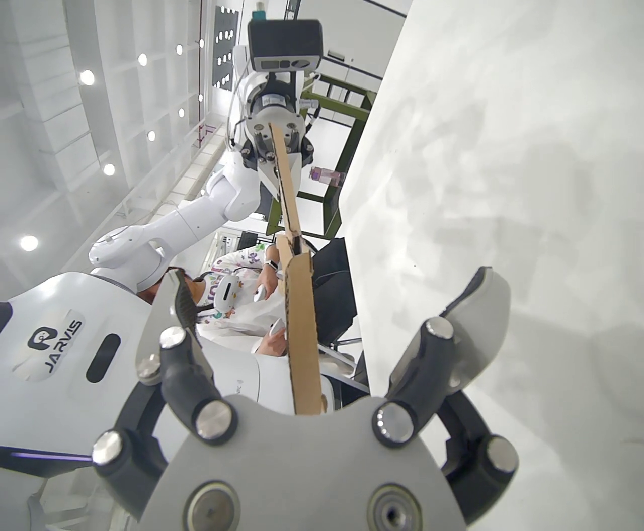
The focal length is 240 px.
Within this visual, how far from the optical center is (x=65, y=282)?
0.368 m

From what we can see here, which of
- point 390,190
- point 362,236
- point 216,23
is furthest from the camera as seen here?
point 216,23

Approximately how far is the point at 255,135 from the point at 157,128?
20.186 ft

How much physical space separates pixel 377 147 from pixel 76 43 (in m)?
5.297

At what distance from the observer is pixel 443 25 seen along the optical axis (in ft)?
1.022

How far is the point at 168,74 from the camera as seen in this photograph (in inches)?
183.34

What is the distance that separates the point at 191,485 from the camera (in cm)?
4.4

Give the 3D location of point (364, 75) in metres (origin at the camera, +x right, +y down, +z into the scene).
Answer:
(0.270, -0.997, 1.324)

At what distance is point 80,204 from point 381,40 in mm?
5103

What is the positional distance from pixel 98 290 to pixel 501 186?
56.7 centimetres

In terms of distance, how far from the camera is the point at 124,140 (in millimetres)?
4166

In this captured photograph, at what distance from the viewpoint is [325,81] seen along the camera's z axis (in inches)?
37.41

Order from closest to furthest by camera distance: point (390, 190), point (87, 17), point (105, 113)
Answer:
point (390, 190), point (87, 17), point (105, 113)

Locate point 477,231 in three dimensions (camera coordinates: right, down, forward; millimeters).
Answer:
(155, -19, 225)

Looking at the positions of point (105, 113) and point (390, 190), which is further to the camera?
point (105, 113)

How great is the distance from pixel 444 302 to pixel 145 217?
623.0 centimetres

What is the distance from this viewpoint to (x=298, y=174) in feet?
0.869

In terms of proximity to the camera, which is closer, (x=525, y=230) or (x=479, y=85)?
(x=525, y=230)

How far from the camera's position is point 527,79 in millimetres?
187

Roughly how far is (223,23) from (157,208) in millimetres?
4282

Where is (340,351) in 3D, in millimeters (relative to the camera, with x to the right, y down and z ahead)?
(105, 448, 1051)

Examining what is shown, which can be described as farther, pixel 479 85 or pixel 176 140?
pixel 176 140

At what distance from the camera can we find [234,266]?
1059mm
